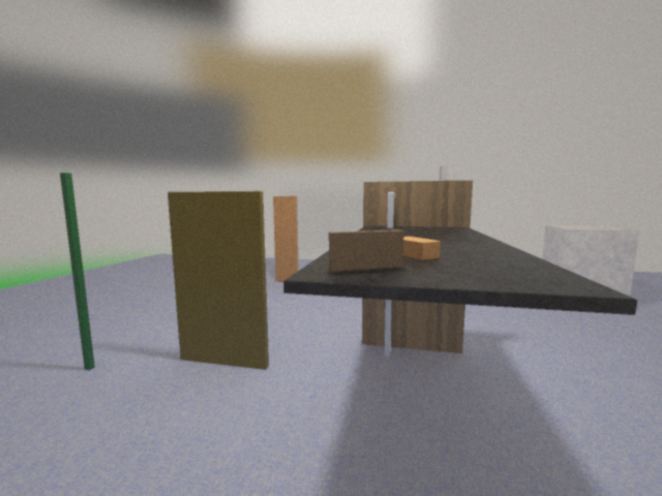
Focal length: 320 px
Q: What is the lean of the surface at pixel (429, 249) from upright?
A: 0°
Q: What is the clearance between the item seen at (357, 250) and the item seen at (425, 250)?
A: 11 cm
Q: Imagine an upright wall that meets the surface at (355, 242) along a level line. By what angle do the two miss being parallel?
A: 0°
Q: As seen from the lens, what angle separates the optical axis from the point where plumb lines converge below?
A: 81°
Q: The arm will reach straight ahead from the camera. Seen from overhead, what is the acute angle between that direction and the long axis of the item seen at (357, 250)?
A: 75°
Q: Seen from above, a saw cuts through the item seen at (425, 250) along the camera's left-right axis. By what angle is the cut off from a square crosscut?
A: 29°
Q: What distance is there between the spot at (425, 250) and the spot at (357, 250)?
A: 25 cm
